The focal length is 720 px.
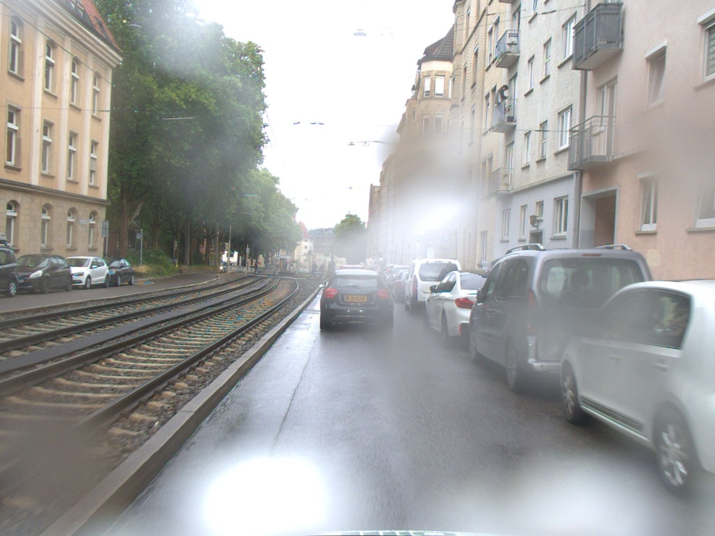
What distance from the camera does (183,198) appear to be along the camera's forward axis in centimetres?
7835

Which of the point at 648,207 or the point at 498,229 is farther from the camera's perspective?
the point at 498,229

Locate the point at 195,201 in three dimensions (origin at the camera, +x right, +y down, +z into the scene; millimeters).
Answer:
(-16297, -6399, 72579)

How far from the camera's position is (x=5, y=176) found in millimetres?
34195

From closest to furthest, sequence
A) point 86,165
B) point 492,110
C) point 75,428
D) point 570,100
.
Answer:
point 75,428, point 570,100, point 492,110, point 86,165

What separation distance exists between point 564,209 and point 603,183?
376cm

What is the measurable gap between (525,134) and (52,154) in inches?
1017

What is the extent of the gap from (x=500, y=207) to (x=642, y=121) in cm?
1539

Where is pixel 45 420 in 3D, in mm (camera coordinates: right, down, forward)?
(-3066, 1430, 7124)

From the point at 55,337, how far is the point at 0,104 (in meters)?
24.7

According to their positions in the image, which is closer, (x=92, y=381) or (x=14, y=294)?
(x=92, y=381)

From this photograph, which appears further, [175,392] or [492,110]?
[492,110]

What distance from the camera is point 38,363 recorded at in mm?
10131

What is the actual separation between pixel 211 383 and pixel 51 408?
184cm

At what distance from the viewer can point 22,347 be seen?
11.7 m

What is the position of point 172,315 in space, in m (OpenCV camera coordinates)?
(-4.70, 1.15, 18.35)

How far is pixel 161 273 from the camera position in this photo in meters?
59.0

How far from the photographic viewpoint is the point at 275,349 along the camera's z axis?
1291cm

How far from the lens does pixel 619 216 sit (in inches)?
721

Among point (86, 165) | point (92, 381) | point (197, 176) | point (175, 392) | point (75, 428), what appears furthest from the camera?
point (197, 176)

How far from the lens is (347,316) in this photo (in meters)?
16.4

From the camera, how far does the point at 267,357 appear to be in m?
11.9

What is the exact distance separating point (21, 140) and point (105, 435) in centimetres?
3339
